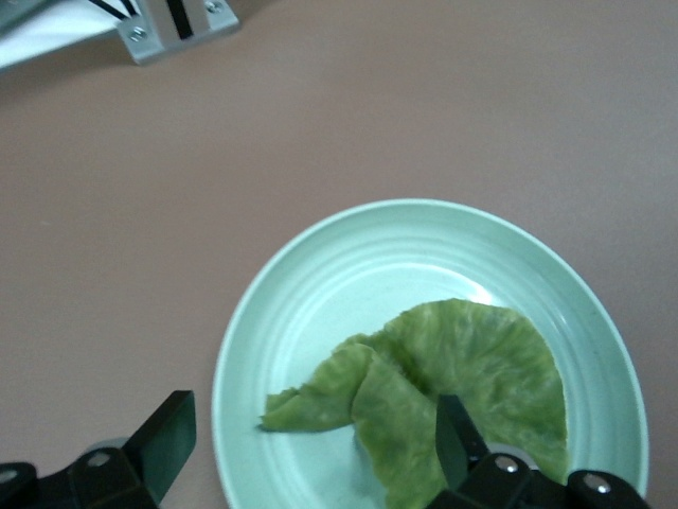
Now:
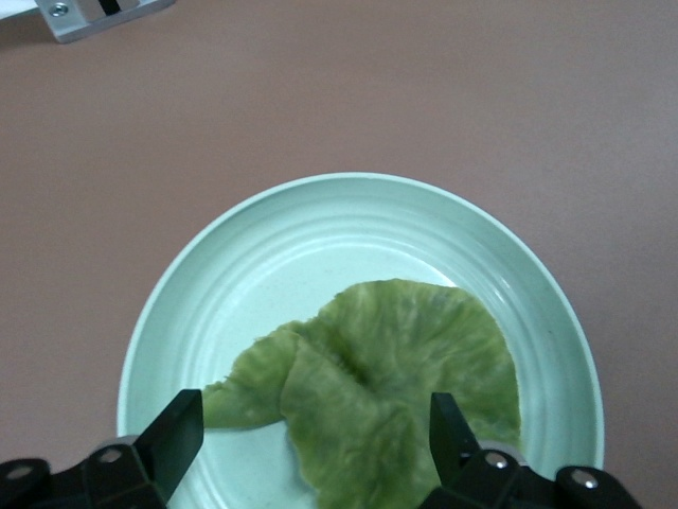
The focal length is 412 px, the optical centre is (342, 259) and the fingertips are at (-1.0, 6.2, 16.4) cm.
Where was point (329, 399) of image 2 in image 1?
[398, 407]
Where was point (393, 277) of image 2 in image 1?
[451, 296]
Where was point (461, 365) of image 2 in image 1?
[512, 379]
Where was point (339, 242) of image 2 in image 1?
[399, 261]
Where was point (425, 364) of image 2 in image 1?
[479, 377]
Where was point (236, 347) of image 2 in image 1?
[308, 356]
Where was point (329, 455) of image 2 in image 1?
[399, 457]
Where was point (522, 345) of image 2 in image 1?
[569, 363]
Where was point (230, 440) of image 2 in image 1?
[304, 441]
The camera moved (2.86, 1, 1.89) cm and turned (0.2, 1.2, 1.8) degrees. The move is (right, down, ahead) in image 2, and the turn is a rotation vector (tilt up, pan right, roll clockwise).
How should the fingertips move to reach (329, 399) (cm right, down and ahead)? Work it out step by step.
In image 1: (398, 407)
Lens distortion: small
Without the rotation = (398, 407) rotated by (-0.2, -1.2, -1.8) degrees = (394, 407)
Shift in x = 394 − 329 = 65 px
Pixels from centre = 394 − 342 = 52 px
Depth = (focal length × move right − pixels from centre × move ahead) ÷ shift = (412 × 2.86 − 52 × 1.89) ÷ 65 = (1178.32 − 98.28) ÷ 65 = 1080.04 ÷ 65 = 16.6 cm
Right of the camera = (x − centre x) × depth ÷ focal length = (329 − 342) × 16.6 ÷ 412 = -0.5 cm
Down from the camera = (y − centre y) × depth ÷ focal length = (399 − 259) × 16.6 ÷ 412 = 5.6 cm
From the fingertips = (right, down, depth) − fingertips = (-0.5, 5.6, 16.6) − (-1.0, 6.2, 16.4) = (0.5, -0.6, 0.2) cm
Between the fingers? yes
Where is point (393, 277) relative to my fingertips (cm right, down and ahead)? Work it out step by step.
In image 1: (451, 296)
Lens distortion: small
Without the rotation = (451, 296) rotated by (-0.2, -1.2, -1.8) degrees = (443, 294)
Shift in x = 443 − 393 = 50 px
Pixels from centre = 443 − 342 = 101 px
Depth = (focal length × move right − pixels from centre × move ahead) ÷ shift = (412 × 2.86 − 101 × 1.89) ÷ 50 = (1178.32 − 190.89) ÷ 50 = 987.43 ÷ 50 = 19.7 cm
Right of the camera = (x − centre x) × depth ÷ focal length = (393 − 342) × 19.7 ÷ 412 = 2.4 cm
Down from the camera = (y − centre y) × depth ÷ focal length = (277 − 259) × 19.7 ÷ 412 = 0.9 cm
From the fingertips = (right, down, depth) − fingertips = (2.4, 0.9, 19.7) − (-1.0, 6.2, 16.4) = (3.4, -5.3, 3.3) cm
Between the fingers? no
